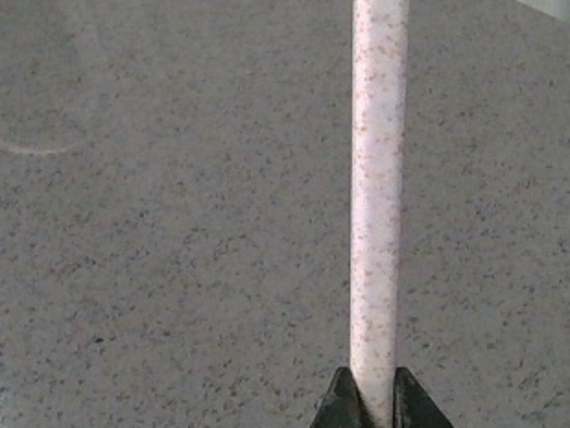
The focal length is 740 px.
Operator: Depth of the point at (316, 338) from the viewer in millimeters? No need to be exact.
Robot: Approx. 316 millimeters
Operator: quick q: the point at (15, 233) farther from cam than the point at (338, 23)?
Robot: Nope
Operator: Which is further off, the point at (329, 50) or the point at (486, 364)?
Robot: The point at (329, 50)
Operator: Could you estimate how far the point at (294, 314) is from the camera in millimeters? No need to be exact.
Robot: Approx. 328 millimeters
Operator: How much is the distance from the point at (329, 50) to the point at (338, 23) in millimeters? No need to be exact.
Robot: Approx. 37 millimeters
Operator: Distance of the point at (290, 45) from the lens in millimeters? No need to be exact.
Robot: Approx. 509 millimeters
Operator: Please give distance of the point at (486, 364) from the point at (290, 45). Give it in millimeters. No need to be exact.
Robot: Approx. 290 millimeters
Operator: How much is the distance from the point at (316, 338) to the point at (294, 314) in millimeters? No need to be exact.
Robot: Approx. 18 millimeters
